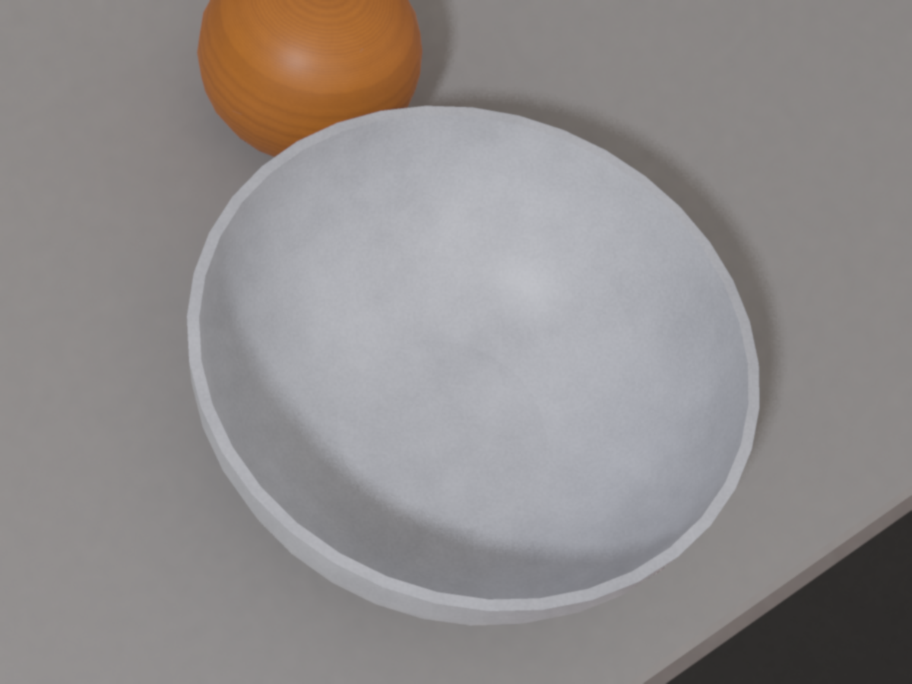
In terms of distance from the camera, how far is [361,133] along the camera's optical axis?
56.0cm

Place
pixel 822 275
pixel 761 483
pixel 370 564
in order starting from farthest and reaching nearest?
1. pixel 822 275
2. pixel 761 483
3. pixel 370 564

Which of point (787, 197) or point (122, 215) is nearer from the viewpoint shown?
point (122, 215)

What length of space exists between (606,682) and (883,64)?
0.250 m

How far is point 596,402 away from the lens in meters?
0.581

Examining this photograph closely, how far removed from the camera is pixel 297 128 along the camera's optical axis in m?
0.577

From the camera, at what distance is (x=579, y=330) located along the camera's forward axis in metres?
0.588

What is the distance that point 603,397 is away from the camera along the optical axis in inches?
22.88

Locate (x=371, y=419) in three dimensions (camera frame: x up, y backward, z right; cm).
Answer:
(-2.2, -56.9, -2.4)

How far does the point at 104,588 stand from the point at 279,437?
62mm

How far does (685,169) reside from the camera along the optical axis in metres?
0.642

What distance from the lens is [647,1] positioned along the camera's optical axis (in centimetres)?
67.6

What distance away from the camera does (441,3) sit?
65.7 cm

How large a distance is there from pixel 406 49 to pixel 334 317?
79mm

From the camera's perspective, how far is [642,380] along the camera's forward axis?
0.577m

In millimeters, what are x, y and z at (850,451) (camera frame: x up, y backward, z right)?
(-32, -600, 116)

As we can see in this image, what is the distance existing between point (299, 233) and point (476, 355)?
0.207 ft

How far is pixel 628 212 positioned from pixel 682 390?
53mm

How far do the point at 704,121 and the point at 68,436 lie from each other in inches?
9.11

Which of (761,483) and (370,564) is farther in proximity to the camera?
(761,483)

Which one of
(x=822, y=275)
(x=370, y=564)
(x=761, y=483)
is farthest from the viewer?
(x=822, y=275)

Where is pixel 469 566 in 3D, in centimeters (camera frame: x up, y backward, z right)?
(-6.0, -55.0, 0.4)

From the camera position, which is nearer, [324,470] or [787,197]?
[324,470]
